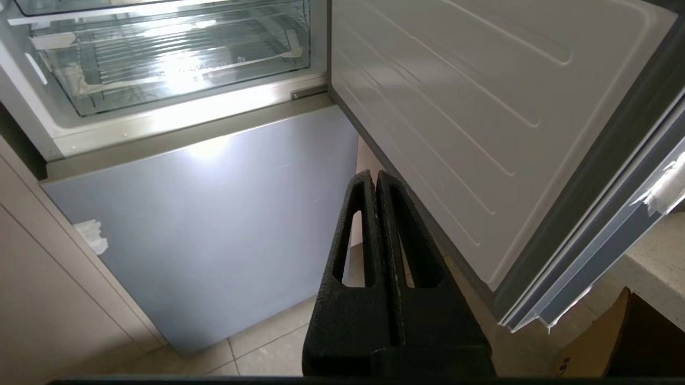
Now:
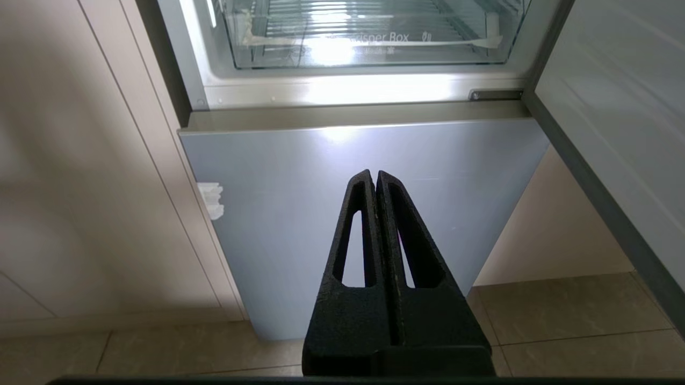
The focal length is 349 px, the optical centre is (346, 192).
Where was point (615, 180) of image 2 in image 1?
[381, 137]
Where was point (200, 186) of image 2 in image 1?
[77, 227]
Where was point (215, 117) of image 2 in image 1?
[73, 163]
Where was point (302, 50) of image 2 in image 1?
[139, 88]
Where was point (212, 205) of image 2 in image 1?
[94, 241]
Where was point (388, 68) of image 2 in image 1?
[220, 89]
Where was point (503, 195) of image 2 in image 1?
[343, 164]
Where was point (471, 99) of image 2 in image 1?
[293, 98]
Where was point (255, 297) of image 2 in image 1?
[165, 315]
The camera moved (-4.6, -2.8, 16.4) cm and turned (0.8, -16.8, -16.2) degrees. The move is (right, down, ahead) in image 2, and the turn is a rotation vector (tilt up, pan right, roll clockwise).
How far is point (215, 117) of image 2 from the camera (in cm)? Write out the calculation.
Match in image 1: (73, 163)
Lens distortion: small
Without the rotation = (73, 163) rotated by (-0.8, 16.8, 16.2) degrees = (224, 121)
Disparity in x = 224 - 215 = 9 px, too small to triangulate
Depth ≈ 54.1 cm
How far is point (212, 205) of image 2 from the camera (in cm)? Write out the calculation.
Match in image 1: (94, 241)
Lens distortion: small
Without the rotation = (94, 241) rotated by (-0.8, 16.8, 16.2) degrees = (221, 190)
Disparity in y = 190 - 205 = -15 px
Pixels from centre = 190 - 192 = -2 px
Depth = (focal length × move down - pixels from centre × move ahead) / disparity = (349 × (-2.8) - (-2) × 16.4) / (-15) = (-977.2 - (-32.8)) / (-15) = -944.4 / (-15) = 63.0 cm
